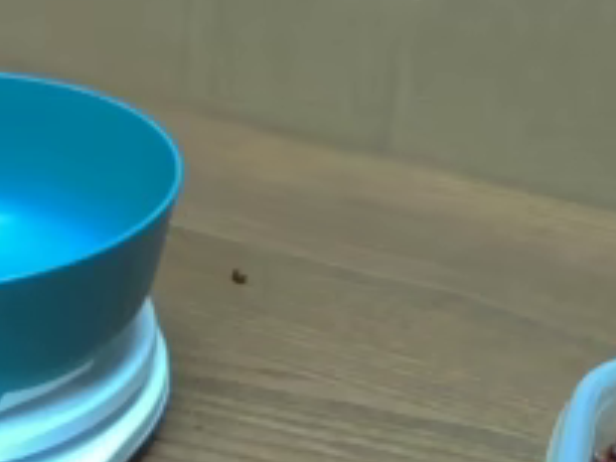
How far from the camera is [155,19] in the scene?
0.67 metres

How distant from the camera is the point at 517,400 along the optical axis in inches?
16.58

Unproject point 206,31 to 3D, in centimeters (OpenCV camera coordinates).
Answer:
(-6.4, -13.1, 66.2)

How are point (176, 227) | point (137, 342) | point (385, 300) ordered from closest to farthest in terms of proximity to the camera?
point (137, 342), point (385, 300), point (176, 227)

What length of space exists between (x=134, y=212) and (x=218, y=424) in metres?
0.09

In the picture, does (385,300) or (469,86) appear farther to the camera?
(469,86)

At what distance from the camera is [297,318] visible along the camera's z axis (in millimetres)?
464

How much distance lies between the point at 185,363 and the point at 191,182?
6.98 inches

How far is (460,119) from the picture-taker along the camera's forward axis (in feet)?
2.03

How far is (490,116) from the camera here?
0.61 metres

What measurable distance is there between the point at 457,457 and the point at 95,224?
0.17 m

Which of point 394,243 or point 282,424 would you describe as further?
point 394,243

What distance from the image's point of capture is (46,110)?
0.41m

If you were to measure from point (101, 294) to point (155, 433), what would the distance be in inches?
3.70

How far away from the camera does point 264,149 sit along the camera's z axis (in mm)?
636

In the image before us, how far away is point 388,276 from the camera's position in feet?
1.66

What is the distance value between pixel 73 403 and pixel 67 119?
0.419 feet

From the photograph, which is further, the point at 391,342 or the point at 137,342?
the point at 391,342

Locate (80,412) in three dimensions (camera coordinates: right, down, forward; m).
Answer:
(-0.074, 0.060, 0.332)

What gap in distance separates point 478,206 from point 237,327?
0.666 ft

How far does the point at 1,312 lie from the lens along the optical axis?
0.29 meters

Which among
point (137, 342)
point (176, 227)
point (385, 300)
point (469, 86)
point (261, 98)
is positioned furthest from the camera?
point (261, 98)

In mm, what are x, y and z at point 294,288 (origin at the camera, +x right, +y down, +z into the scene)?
(-5, 28, 487)
